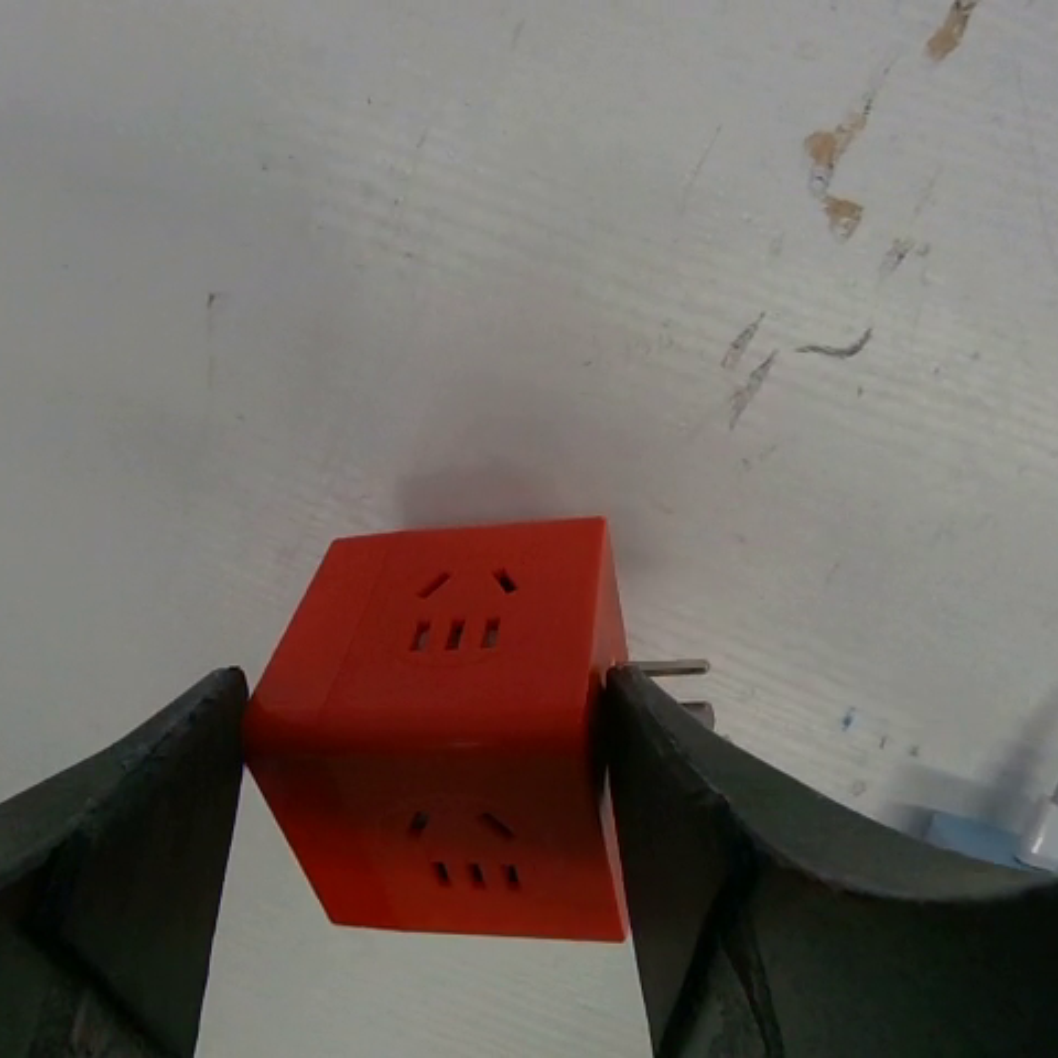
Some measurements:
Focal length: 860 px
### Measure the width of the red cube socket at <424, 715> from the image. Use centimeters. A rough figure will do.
6 cm

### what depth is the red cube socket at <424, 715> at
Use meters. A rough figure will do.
0.13 m

